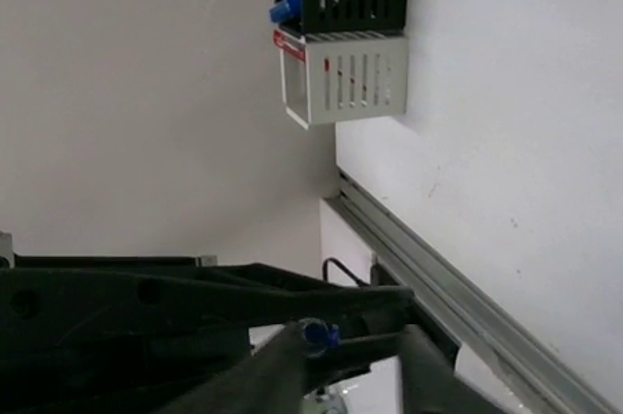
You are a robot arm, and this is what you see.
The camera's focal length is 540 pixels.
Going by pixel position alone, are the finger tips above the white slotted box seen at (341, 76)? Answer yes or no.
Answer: No.
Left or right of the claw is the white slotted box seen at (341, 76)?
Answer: My answer: left.
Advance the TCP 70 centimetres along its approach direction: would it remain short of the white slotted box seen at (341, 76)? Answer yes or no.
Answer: no
